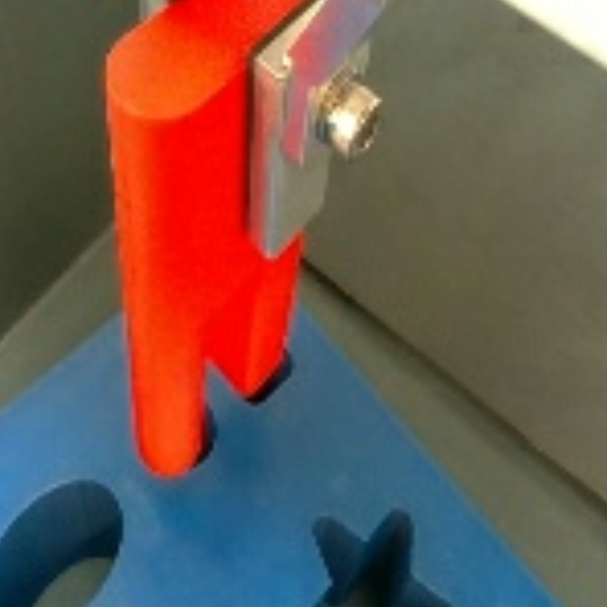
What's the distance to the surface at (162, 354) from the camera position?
The surface at (162, 354) sits about 0.152 m away.

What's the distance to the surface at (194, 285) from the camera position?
The surface at (194, 285) sits about 0.140 m away.

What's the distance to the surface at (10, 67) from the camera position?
The surface at (10, 67) sits about 0.246 m away.

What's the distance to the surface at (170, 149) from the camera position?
The surface at (170, 149) sits about 0.113 m away.

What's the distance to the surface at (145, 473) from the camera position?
The surface at (145, 473) sits about 0.203 m away.

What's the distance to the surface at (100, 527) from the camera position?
The surface at (100, 527) sits about 0.216 m away.

